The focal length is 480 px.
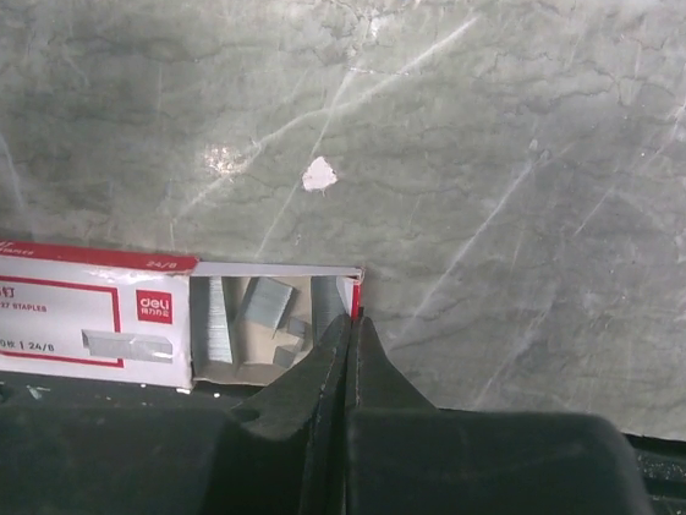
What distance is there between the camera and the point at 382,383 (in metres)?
0.09

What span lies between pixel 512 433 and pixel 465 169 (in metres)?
0.11

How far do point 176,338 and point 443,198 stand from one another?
89 millimetres

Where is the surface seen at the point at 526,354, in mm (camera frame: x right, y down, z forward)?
(60, 31, 152)

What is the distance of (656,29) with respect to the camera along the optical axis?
11.5 cm

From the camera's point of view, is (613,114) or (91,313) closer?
(613,114)

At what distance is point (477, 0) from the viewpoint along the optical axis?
11.6 centimetres

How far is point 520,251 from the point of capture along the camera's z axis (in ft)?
0.46

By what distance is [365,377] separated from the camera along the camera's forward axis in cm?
9.3

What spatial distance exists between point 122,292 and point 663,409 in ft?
0.59

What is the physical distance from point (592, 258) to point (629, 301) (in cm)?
2.0

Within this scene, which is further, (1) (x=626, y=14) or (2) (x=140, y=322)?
(2) (x=140, y=322)

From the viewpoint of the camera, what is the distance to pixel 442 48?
0.12m

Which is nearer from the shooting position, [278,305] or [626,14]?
[626,14]

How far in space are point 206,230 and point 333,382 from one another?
7.0 centimetres

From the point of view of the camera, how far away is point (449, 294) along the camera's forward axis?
14.5cm

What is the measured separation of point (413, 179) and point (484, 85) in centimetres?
3.0

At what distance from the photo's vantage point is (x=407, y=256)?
0.464ft

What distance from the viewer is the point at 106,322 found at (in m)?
0.14

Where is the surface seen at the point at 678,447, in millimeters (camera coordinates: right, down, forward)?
(121, 69, 164)

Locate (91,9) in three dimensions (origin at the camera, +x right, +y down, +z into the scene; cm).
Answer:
(-6.2, -6.1, 12.2)
